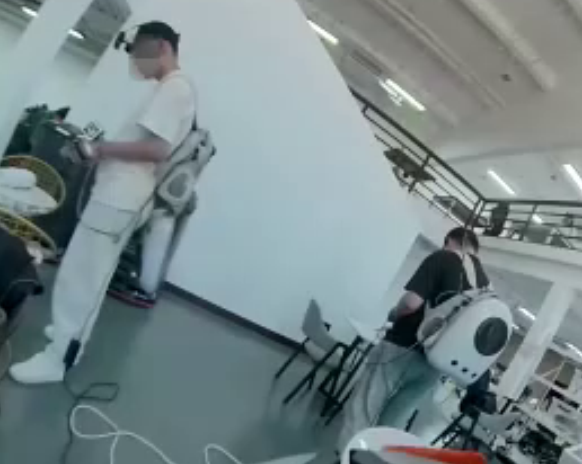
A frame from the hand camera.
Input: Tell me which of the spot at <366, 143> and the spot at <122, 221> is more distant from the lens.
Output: The spot at <366, 143>
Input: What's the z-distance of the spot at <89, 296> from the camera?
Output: ~1.41 m
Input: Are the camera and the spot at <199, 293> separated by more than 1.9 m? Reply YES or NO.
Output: YES
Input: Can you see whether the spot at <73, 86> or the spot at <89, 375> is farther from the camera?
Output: The spot at <73, 86>
